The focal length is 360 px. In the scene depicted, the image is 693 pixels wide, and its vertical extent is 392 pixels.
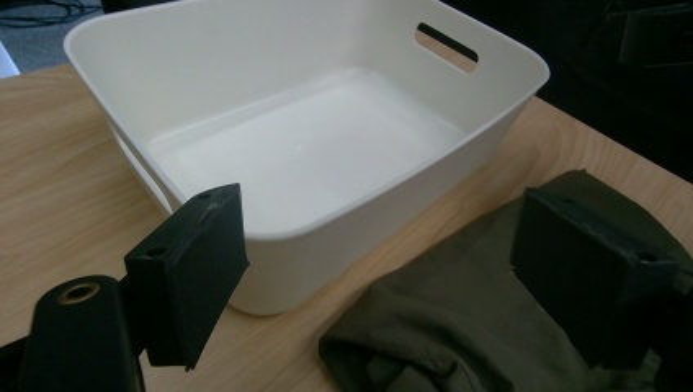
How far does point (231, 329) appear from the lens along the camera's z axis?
0.650 ft

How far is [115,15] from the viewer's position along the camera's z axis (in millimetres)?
217

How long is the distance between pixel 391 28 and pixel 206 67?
182 millimetres

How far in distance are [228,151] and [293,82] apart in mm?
105

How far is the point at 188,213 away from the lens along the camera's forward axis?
0.08m

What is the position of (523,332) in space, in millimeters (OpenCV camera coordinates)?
(103, 79, 205)

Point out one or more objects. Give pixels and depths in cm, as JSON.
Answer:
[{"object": "bin", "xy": [327, 147], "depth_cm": 30.5}, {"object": "cloth", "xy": [456, 325], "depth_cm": 17.1}]

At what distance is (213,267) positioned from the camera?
77 mm

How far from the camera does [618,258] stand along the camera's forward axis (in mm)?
64

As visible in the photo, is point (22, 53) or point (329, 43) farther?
point (22, 53)

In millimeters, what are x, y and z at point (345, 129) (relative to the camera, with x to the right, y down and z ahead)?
(-1, -61, 323)

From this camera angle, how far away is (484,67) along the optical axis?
0.30m

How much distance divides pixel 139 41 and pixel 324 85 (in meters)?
0.17

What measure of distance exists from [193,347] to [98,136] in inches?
10.91

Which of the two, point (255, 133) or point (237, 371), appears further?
point (255, 133)

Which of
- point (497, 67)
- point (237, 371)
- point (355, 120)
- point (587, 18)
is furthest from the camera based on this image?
point (587, 18)

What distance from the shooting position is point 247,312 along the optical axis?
0.643 feet

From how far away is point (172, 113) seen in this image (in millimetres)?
278
